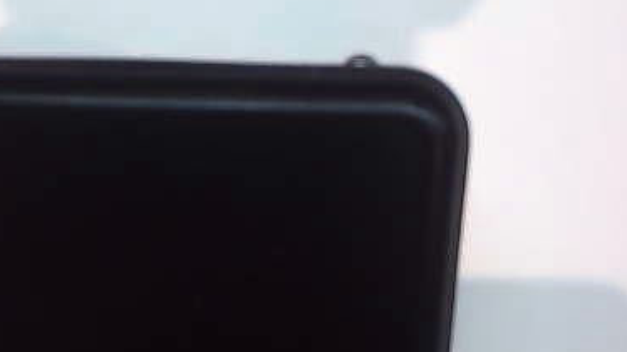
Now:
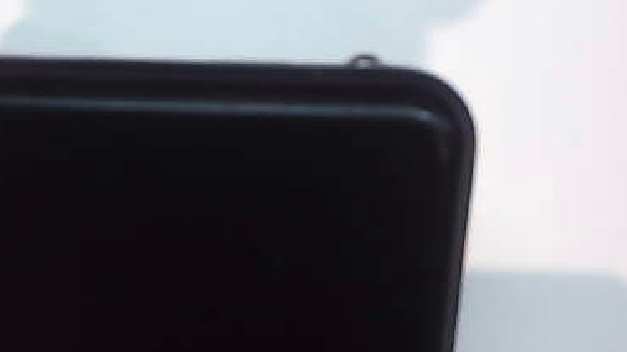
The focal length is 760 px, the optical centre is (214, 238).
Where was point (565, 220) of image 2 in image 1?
[560, 225]
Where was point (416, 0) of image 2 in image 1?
[407, 2]
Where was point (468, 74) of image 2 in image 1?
[461, 77]
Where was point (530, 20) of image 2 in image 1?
[524, 22]
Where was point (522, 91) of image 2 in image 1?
[516, 94]
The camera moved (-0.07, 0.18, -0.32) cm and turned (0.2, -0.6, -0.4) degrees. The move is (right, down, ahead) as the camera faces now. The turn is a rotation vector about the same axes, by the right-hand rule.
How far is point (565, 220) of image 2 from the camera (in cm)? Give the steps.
In image 1: (560, 225)
Lens distortion: small
Corrected for the turn = (560, 225) rotated by (-0.2, 0.6, 0.4) degrees = (570, 230)
Shift in y = 230 - 220 = 10 px
Pixels from centre = 230 - 238 = -8 px
Depth = (focal length × move down - pixels from centre × move ahead) / shift = (760 × 0.18 - (-8) × (-0.32)) / 10 = (136.8 - 2.56) / 10 = 134.24 / 10 = 13.4 cm
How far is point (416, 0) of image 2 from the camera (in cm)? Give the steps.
In image 1: (407, 2)
Lens distortion: small
Corrected for the turn = (407, 2) rotated by (-0.2, 0.6, 0.4) degrees = (417, 6)
Shift in y = 6 - 0 = 6 px, too small to triangulate
Estimated depth ≈ 13.0 cm
